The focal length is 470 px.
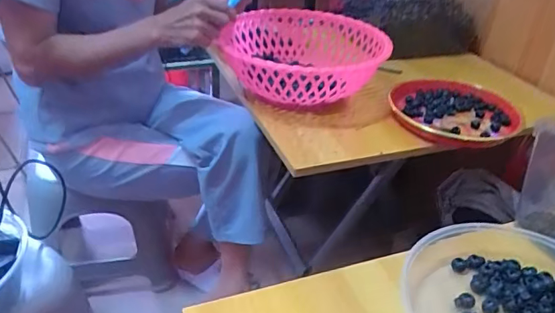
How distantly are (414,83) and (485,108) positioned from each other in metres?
0.141

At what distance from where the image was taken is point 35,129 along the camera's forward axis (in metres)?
0.823

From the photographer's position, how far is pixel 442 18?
3.731ft

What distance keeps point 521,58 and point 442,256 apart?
0.709m

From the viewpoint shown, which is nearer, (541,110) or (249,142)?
(249,142)

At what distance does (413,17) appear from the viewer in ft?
3.584

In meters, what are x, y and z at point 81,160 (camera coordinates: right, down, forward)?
(-0.349, 0.007, 0.838)

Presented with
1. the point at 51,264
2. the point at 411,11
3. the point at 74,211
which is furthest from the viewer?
the point at 411,11

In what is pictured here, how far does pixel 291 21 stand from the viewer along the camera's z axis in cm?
104.7

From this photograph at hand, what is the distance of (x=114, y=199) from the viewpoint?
917mm

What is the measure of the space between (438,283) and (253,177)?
398 millimetres

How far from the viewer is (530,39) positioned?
3.337ft

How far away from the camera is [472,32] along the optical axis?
1.196 m

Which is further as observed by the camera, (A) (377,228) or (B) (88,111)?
(A) (377,228)

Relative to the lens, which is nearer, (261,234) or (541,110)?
(261,234)

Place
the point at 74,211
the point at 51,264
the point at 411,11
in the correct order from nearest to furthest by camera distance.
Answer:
the point at 51,264, the point at 74,211, the point at 411,11

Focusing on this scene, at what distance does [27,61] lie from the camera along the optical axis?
767mm

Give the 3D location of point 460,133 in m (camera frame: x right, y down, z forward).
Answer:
(0.295, -0.036, 0.760)

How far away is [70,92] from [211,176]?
0.283 m

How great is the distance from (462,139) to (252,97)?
35.9 cm

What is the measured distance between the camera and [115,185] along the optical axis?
2.852ft

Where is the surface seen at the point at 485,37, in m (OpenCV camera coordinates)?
(0.501, -0.285, 1.134)

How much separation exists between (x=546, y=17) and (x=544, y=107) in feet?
0.598
